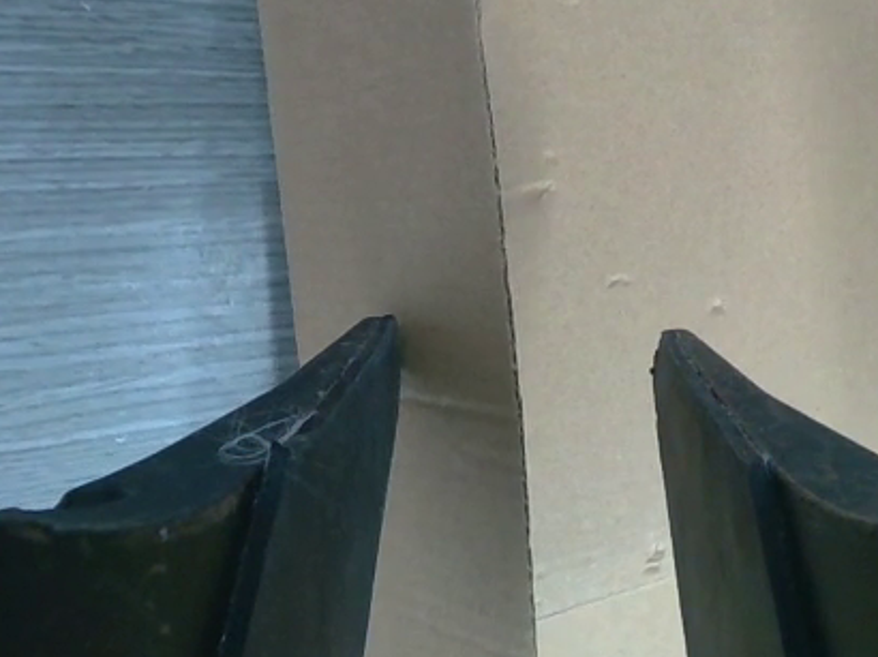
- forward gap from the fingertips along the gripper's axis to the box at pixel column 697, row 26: 0.090 meters
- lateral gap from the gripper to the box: right 0.042 meters
